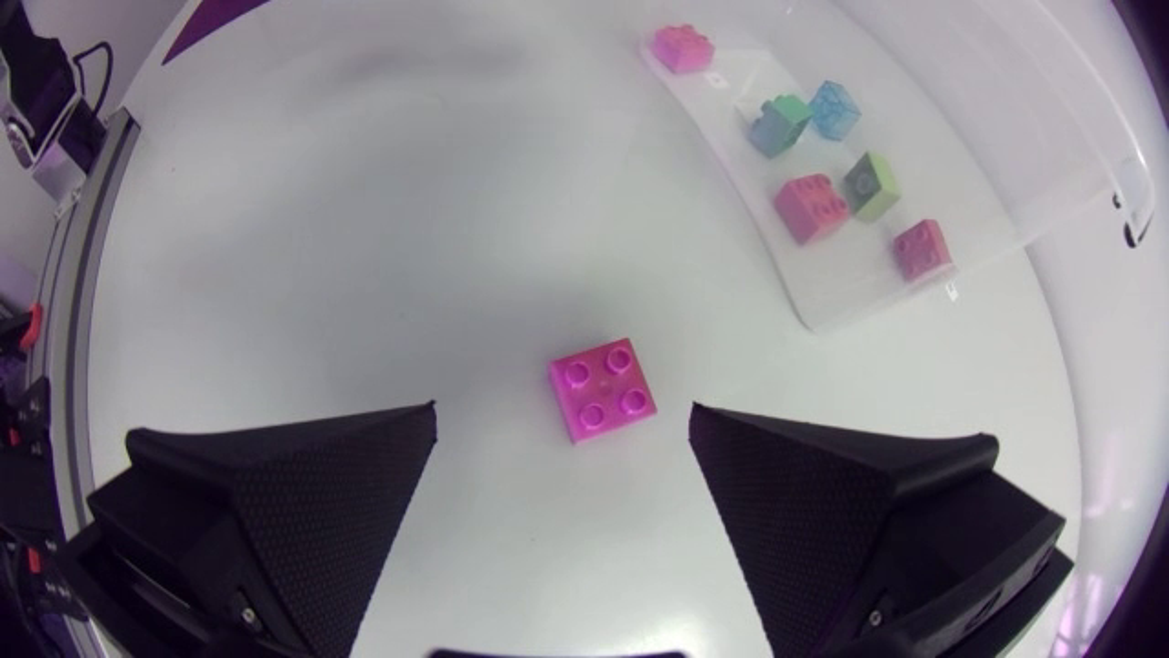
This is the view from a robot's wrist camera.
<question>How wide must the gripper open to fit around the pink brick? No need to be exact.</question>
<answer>0.03 m.</answer>
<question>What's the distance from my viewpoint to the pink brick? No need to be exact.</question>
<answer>0.15 m.</answer>
